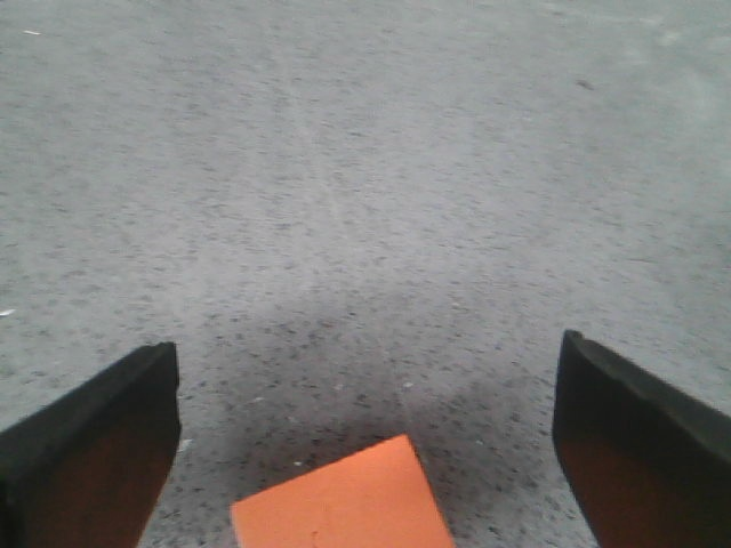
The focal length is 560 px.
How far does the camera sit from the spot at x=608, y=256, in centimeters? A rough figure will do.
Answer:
Roughly 32 cm.
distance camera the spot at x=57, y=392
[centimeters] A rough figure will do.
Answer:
Roughly 23 cm.
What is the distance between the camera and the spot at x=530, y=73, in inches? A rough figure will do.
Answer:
Roughly 15 in.
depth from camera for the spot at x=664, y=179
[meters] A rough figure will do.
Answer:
Roughly 0.36 m.
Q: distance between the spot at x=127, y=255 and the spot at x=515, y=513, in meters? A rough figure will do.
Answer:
Roughly 0.21 m.
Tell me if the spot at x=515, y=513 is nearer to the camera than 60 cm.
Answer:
Yes.
